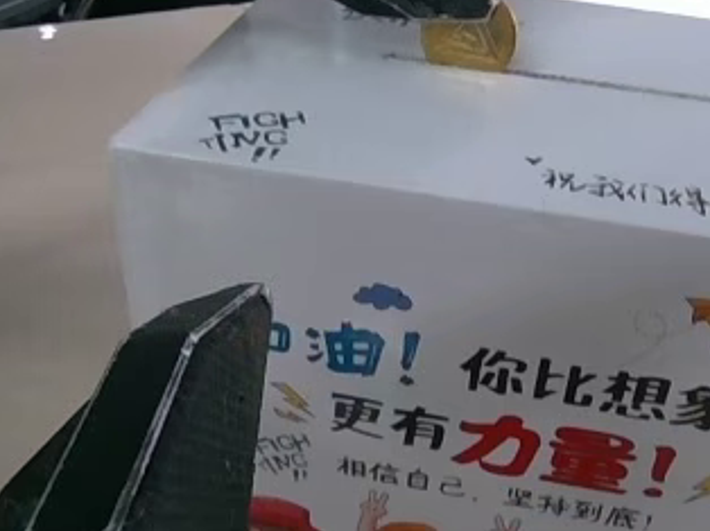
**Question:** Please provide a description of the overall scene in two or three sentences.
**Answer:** A white box printed with Chinese text, small colourful drawings and the word "FIGHTING" stands on a beige surface. Dark gripper fingers appear at the lower left and at the top of the view. Beside the upper finger, a gold coin is positioned at the line running across the top of the box.

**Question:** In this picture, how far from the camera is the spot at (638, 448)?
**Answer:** 18.2cm

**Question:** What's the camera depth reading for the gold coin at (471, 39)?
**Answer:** 21.0cm

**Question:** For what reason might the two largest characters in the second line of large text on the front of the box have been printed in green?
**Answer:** They are red, not green.

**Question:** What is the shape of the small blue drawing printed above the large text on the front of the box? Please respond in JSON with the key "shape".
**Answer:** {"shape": "cloud"}

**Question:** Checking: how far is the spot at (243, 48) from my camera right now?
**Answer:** 20.8cm

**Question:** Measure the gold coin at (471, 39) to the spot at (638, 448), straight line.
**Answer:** 10.0cm

